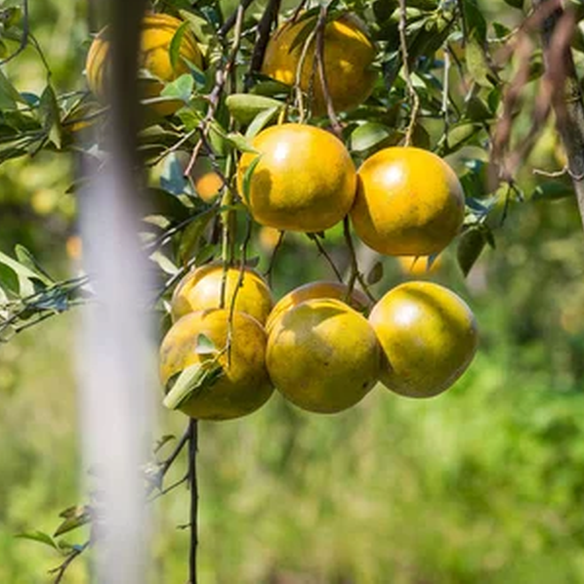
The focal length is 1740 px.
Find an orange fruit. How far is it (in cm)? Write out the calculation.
Location: (407, 202)
Opposite edges: (358, 170), (458, 233)
Apparent size = sqrt((458 - 358)**2 + (233 - 170)**2) = 118 px
Actual size ~ 7.0 cm
Depth = focal length * actual size / apparent size = 1740 * 7.0 / 118 = 103.2 cm
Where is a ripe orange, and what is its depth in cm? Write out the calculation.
Location: (422, 338)
Opposite edges: (420, 282), (426, 397)
Apparent size = sqrt((426 - 420)**2 + (397 - 282)**2) = 115 px
Actual size ~ 7.0 cm
Depth = focal length * actual size / apparent size = 1740 * 7.0 / 115 = 105.9 cm
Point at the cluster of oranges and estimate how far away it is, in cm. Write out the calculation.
Location: (309, 198)
Opposite edges: (274, 34), (344, 409)
Apparent size = sqrt((344 - 274)**2 + (409 - 34)**2) = 381 px
Actual size ~ 22.9 cm
Depth = focal length * actual size / apparent size = 1740 * 22.9 / 381 = 104.6 cm
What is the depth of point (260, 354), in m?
1.06
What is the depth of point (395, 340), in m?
1.06
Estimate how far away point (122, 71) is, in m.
0.60
